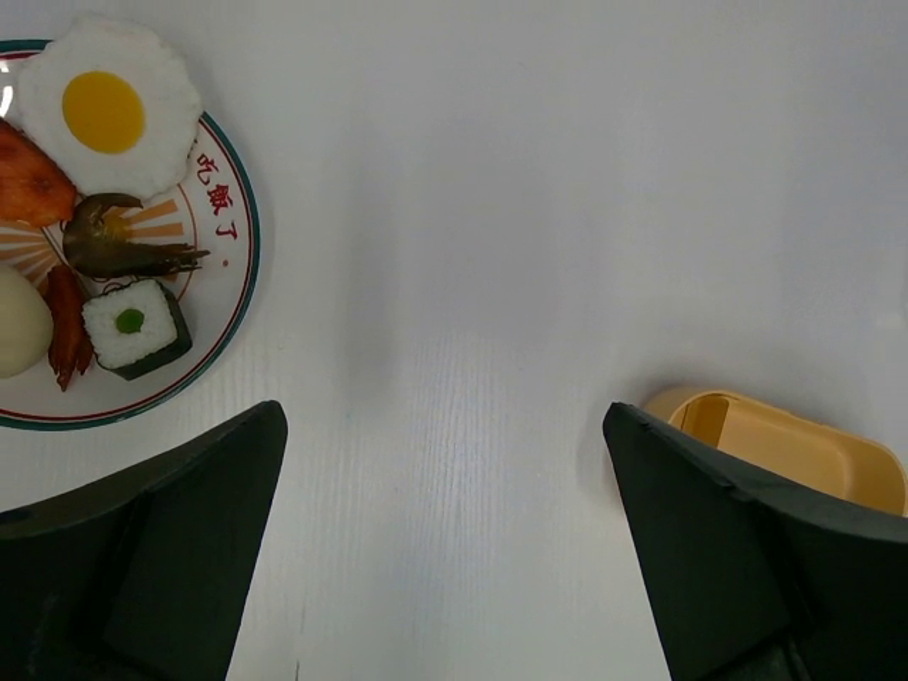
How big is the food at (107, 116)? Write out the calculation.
Actual size ≈ 8.5 cm
Edges: (58, 162), (175, 53)
Apparent size = √((175 − 58)² + (162 − 53)²) = 160 px
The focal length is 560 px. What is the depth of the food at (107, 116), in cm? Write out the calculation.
Distance = focal length × actual size / apparent size = 560 × 8.5 / 160 = 29.8 cm
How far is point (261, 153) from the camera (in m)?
0.32
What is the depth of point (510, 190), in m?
0.35
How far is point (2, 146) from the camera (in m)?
0.28
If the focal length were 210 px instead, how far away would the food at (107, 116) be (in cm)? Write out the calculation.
Distance = focal length × actual size / apparent size = 210 × 8.5 / 160 = 11.2 cm
